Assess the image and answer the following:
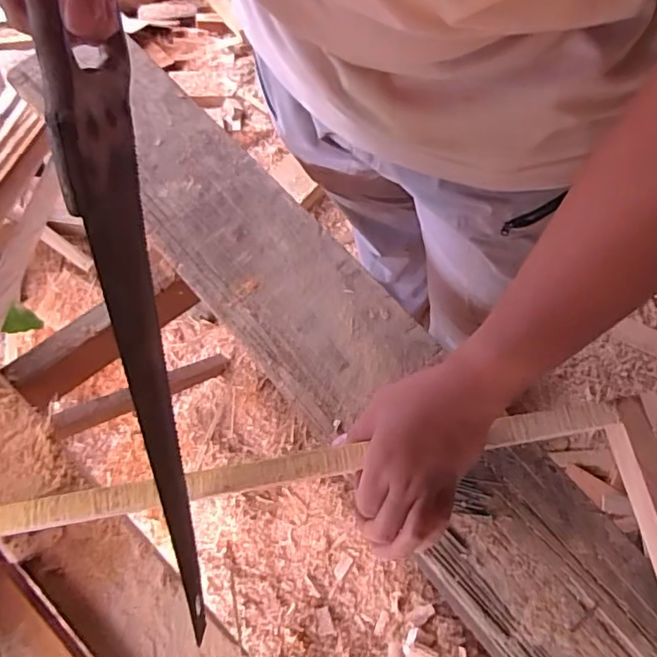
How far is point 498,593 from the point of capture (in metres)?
0.478

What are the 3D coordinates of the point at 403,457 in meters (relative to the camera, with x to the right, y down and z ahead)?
(0.060, 0.103, 0.433)

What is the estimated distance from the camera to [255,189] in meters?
0.651

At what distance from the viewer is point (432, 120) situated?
17.87 inches

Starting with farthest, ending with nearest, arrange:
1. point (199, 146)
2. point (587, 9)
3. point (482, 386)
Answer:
point (199, 146) → point (482, 386) → point (587, 9)

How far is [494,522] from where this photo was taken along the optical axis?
0.500 meters

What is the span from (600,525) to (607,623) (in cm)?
8.1

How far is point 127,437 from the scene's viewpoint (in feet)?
3.531

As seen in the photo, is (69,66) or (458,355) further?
(458,355)

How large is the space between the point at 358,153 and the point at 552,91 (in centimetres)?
19.4

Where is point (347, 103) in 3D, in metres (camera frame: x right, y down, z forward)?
(0.017, -0.195, 0.481)

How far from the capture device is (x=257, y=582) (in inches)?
36.21

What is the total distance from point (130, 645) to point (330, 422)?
0.863 ft

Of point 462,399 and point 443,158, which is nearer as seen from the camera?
point 462,399

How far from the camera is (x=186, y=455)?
102.2 cm

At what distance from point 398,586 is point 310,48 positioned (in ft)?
2.637

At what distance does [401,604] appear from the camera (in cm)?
88.1

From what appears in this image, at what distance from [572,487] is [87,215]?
461mm

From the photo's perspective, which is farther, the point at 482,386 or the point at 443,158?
the point at 443,158

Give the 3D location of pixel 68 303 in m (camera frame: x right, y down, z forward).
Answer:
(-0.525, -0.051, 1.153)

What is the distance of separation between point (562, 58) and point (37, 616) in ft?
2.011

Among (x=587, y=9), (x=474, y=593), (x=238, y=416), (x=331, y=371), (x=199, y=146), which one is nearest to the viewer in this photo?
(x=587, y=9)

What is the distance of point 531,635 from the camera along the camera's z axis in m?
0.464
